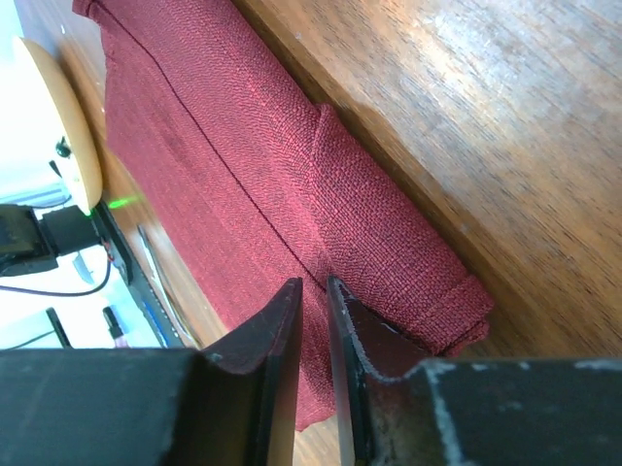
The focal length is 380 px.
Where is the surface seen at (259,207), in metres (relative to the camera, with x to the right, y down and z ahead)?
(-0.026, -0.014, 0.167)

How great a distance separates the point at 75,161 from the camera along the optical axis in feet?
1.280

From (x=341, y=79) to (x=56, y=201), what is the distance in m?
0.880

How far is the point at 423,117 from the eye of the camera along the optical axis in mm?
98

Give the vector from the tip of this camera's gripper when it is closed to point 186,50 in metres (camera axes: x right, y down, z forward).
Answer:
(-0.056, -0.099, 0.015)

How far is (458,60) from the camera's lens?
86mm

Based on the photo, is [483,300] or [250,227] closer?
[483,300]

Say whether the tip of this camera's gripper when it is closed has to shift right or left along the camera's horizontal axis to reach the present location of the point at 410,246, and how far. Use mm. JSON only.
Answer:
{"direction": "right", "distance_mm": 27}

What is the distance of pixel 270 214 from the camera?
163 millimetres

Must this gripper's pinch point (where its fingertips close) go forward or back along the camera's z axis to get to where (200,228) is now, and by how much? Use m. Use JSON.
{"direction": "forward", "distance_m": 0.070}

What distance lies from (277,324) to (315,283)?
0.059m

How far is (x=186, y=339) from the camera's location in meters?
0.425

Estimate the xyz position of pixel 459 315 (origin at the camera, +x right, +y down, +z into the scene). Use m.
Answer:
(0.037, 0.020, 0.101)

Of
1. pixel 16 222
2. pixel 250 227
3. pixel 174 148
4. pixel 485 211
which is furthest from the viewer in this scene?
pixel 16 222

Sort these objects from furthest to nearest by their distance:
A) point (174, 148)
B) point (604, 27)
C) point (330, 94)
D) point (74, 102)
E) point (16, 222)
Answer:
point (16, 222) > point (74, 102) > point (174, 148) > point (330, 94) > point (604, 27)

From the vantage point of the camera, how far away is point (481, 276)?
0.102 m

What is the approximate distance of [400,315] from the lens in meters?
0.111

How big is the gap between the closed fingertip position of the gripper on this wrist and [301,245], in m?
0.017

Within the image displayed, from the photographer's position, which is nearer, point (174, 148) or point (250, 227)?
point (250, 227)

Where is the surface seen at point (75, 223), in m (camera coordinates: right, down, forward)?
(-0.327, -0.021, 0.508)

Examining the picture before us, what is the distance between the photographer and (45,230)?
0.489 meters

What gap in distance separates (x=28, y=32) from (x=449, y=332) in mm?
649

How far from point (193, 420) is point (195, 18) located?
15.6cm

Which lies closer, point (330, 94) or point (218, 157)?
point (330, 94)

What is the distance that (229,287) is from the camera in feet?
0.707

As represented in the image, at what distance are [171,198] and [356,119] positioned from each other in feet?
0.524

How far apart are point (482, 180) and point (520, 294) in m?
0.030
